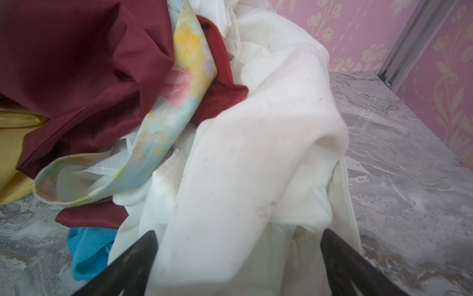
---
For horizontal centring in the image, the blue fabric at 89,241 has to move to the right.
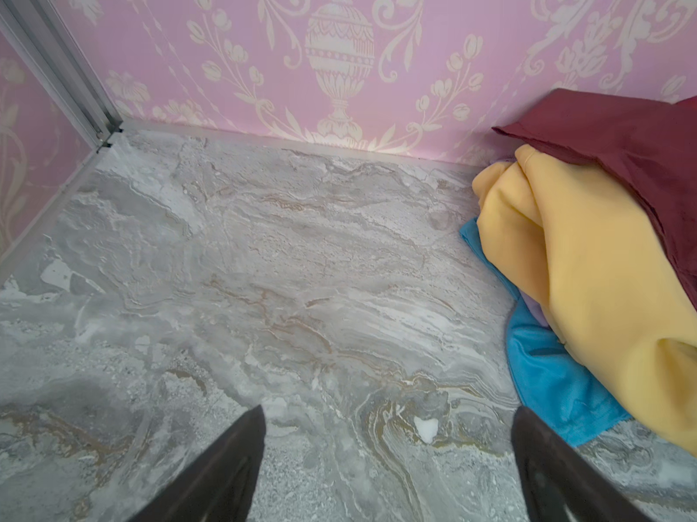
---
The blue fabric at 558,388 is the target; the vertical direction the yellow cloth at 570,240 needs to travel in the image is down.
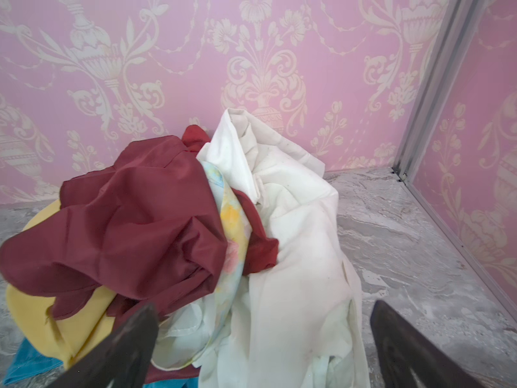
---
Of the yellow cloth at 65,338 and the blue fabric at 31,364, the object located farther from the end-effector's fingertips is the blue fabric.
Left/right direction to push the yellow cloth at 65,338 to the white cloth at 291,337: right.
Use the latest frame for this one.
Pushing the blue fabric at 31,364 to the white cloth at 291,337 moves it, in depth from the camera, closer
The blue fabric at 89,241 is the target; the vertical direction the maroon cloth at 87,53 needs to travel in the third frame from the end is down.
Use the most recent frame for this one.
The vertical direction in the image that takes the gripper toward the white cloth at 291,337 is down.
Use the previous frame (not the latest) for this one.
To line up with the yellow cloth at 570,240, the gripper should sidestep right.
